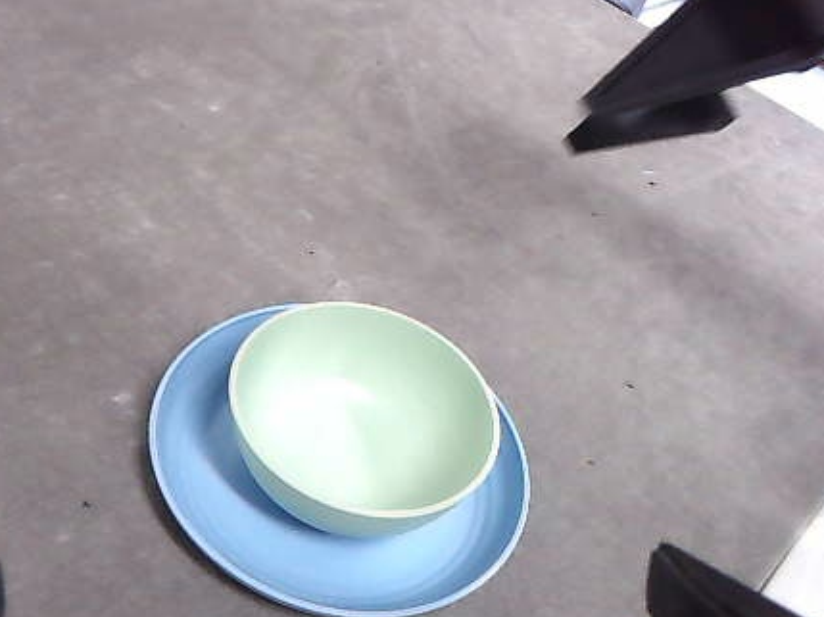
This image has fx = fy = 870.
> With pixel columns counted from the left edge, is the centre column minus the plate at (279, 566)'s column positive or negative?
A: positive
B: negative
A: positive
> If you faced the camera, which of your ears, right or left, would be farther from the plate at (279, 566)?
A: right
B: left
B: left
